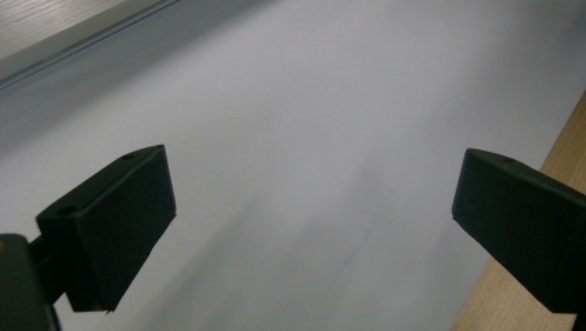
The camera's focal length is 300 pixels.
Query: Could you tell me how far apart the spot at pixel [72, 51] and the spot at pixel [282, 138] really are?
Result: about 13.5 cm
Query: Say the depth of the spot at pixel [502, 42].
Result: about 20.4 cm
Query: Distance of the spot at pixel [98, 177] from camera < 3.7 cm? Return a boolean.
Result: false
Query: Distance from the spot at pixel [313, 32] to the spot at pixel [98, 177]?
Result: about 16.7 cm
